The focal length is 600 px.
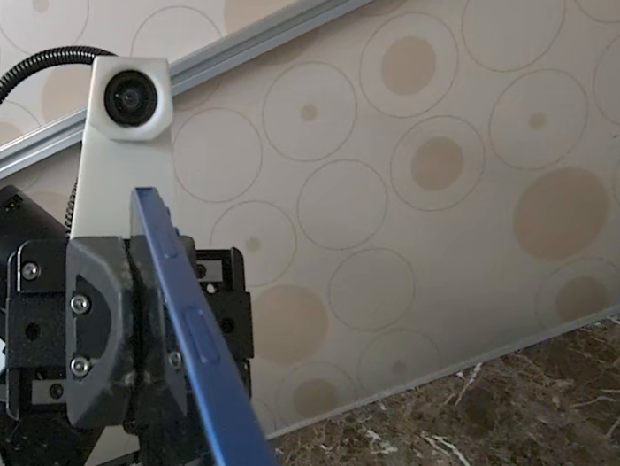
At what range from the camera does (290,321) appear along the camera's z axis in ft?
2.517

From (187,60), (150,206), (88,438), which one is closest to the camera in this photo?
(150,206)

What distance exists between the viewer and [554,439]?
0.643 m

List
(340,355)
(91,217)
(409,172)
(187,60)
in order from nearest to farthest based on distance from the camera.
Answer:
(91,217) < (187,60) < (409,172) < (340,355)

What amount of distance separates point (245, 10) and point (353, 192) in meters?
0.232

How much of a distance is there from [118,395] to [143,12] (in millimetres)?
509

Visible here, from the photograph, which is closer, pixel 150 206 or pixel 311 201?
pixel 150 206

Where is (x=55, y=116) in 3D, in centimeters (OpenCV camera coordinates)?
(-28.4, -12.3, 62.2)

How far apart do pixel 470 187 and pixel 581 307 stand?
0.210 metres

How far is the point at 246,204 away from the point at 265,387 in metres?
0.237

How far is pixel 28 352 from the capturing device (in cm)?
22.4

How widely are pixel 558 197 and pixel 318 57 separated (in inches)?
12.60

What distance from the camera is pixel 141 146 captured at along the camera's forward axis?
9.55 inches

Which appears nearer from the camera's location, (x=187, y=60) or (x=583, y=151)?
(x=187, y=60)

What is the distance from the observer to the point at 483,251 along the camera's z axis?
786mm

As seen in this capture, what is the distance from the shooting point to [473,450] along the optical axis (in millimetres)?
655

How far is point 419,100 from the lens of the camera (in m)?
0.708

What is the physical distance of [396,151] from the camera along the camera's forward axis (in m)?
0.723

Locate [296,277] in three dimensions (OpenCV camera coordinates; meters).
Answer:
(-0.021, 0.051, 0.750)

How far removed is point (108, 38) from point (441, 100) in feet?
1.220

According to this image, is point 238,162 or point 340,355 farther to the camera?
point 340,355

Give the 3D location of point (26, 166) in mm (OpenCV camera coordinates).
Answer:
(-310, -68, 603)

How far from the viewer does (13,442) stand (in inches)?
12.66
